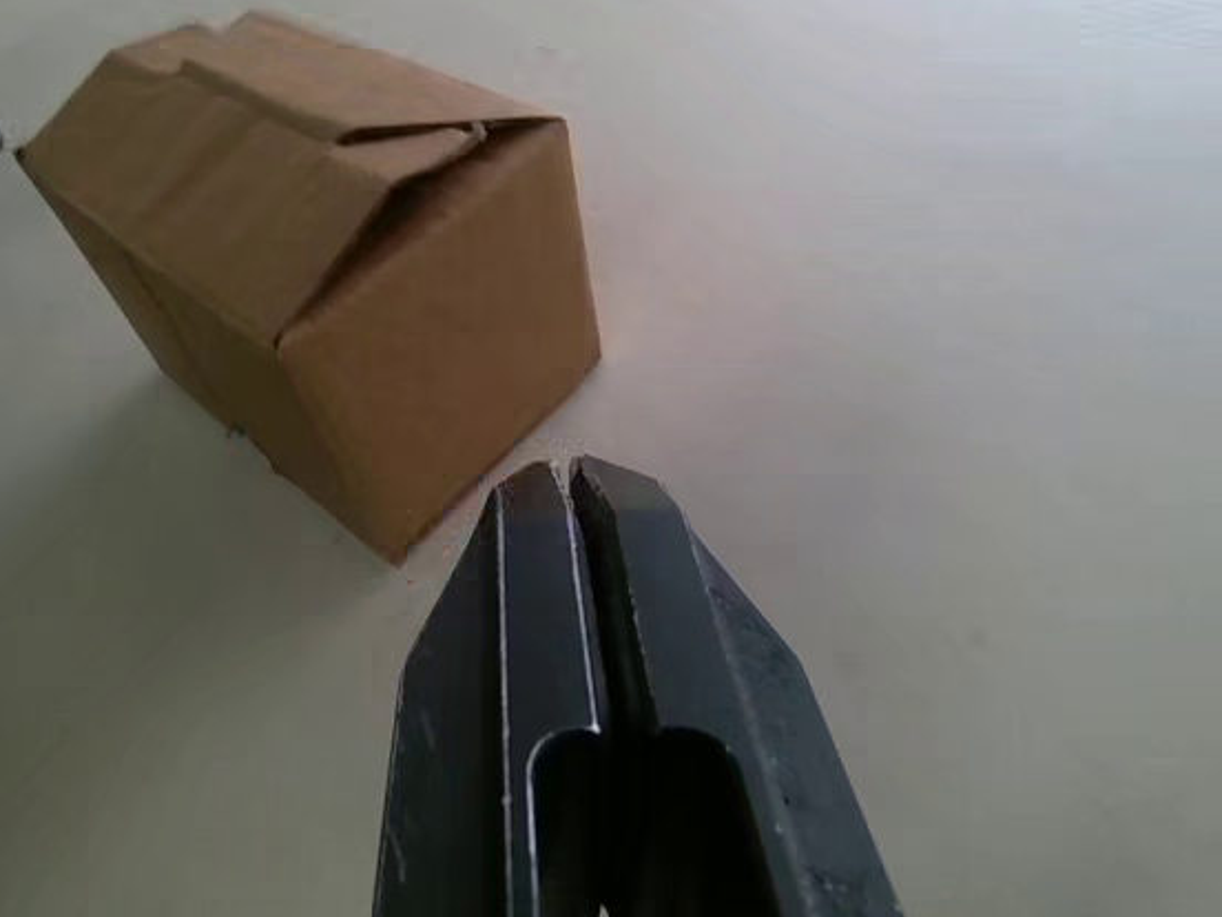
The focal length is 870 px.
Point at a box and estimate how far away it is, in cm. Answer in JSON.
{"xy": [333, 229], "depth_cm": 14.3}
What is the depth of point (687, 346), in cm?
19.8
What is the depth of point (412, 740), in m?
0.062
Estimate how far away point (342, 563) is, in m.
0.189
